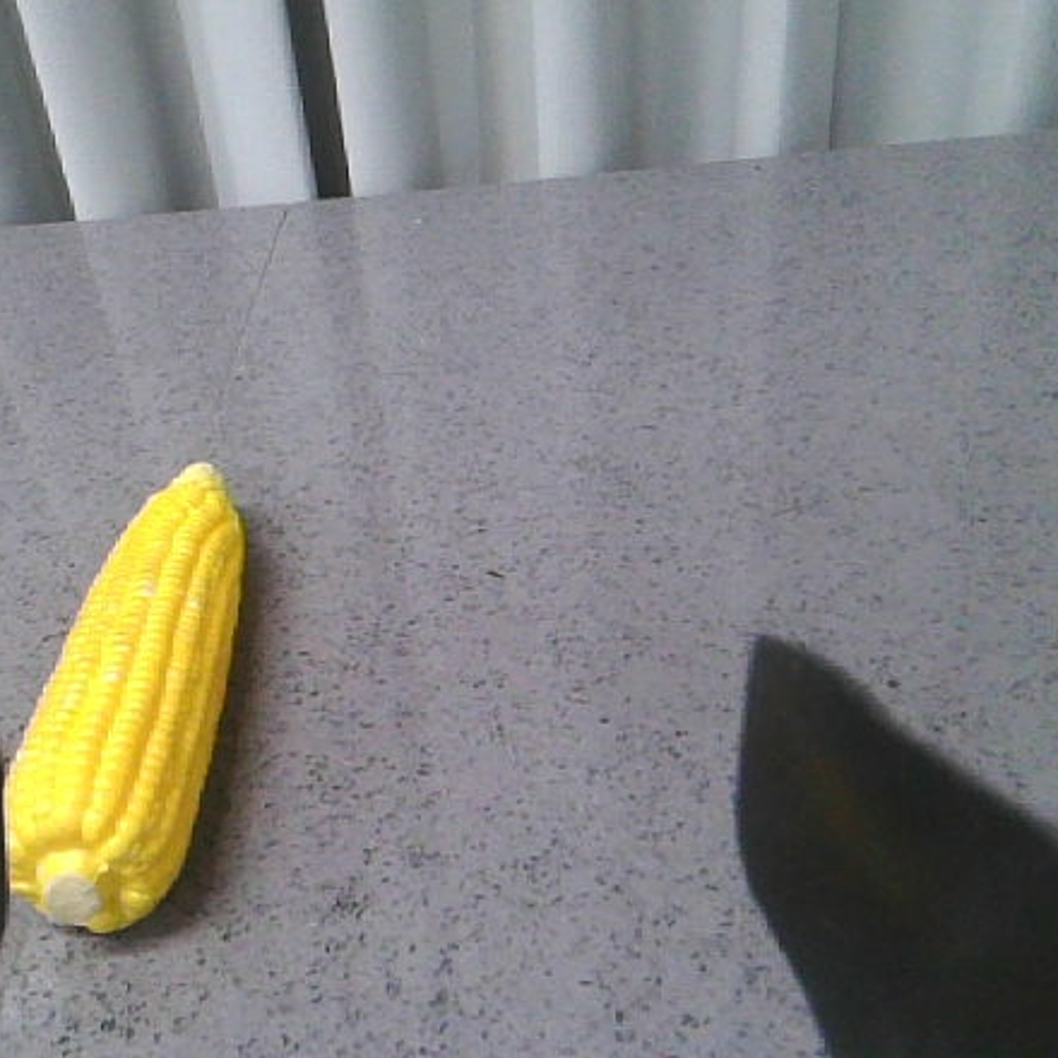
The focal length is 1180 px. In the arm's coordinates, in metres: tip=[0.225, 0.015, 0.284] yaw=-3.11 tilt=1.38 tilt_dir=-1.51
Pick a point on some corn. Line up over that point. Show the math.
Corn: pixel (104, 787)
Going straight down, the gripper lands: below the image
Gap right in the image ≈ -0.086 m
Gap up in the image ≈ 0.119 m
Image right, in the arm's axes = (cos(yaw), sin(yaw)) = (cos(-3.11), sin(-3.11)) = (-1.000, -0.032)
Image up, in the arm's axes = (-sin(yaw), cos(yaw)) = (0.032, -1.000)
Move = gap right × image right + gap up × image up = -0.086 × (-1.000, -0.032) + 0.119 × (0.032, -1.000) = (0.090, -0.116) m
Goal = tip + move = (0.225, 0.015) + (0.090, -0.116) = (0.315, -0.101) m
Length of the move = √(0.090² + (-0.116)²) = 0.147 m
Already lined up (within 0.02 m)? 0.147 ≥ 0.02, so no
